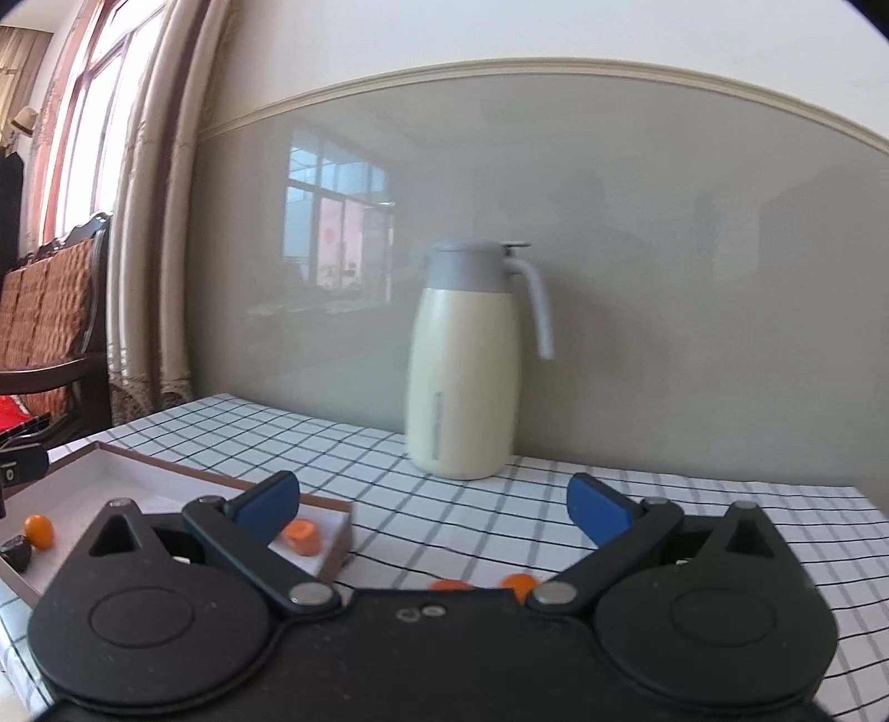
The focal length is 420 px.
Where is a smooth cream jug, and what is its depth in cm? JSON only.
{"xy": [462, 384], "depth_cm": 45.4}
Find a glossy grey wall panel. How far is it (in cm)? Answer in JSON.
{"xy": [667, 278], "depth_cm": 46.5}
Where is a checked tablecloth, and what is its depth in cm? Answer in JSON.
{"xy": [500, 500], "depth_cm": 43.7}
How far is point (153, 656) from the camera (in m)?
0.035
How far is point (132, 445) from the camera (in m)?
0.470
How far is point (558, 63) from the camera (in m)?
0.450
